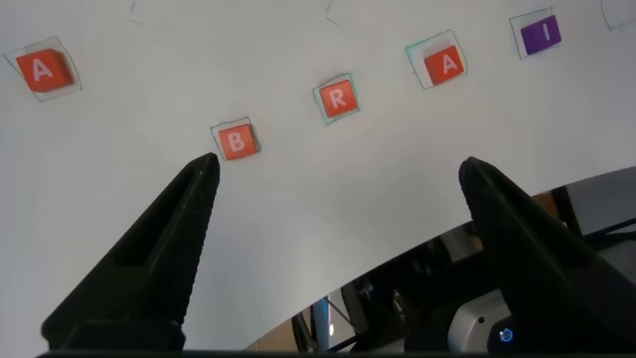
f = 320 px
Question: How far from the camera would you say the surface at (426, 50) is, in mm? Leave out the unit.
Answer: 336

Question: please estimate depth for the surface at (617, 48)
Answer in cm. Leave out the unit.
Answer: 36.6

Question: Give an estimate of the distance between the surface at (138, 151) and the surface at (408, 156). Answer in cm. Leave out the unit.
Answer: 27.7

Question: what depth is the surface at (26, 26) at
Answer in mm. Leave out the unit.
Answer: 286

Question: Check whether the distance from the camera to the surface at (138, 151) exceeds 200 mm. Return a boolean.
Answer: True

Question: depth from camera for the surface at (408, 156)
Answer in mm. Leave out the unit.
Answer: 348

